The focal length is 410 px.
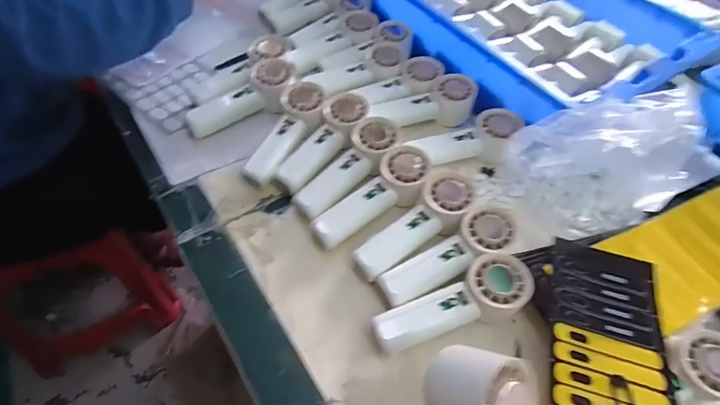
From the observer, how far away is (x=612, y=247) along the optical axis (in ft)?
1.51

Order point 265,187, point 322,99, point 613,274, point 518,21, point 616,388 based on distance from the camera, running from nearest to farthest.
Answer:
point 616,388 → point 613,274 → point 265,187 → point 322,99 → point 518,21

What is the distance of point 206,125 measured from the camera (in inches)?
21.55

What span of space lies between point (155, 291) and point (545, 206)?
1025 millimetres

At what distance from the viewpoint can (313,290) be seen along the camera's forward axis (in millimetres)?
423

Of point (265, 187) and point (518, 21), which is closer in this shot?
point (265, 187)

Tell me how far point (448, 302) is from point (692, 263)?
304 mm

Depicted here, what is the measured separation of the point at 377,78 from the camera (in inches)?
24.68

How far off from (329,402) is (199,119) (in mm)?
386

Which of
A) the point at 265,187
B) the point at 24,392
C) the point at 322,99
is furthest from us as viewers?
the point at 24,392

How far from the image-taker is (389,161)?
47.8 centimetres

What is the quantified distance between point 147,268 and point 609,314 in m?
1.07

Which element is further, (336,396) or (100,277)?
(100,277)

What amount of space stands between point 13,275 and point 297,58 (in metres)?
0.78

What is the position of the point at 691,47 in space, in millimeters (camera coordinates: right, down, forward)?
(539, -252, 665)

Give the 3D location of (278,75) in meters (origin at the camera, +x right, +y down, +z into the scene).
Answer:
(-0.117, -0.181, 0.583)

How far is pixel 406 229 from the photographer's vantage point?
0.45 m

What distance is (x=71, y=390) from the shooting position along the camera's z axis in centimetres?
102.2

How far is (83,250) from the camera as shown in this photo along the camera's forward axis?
0.97m

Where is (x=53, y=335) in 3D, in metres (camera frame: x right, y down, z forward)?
(-0.778, 0.337, 1.038)

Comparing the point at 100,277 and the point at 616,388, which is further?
the point at 100,277

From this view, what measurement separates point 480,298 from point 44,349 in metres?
1.13

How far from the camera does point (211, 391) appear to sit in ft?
3.29
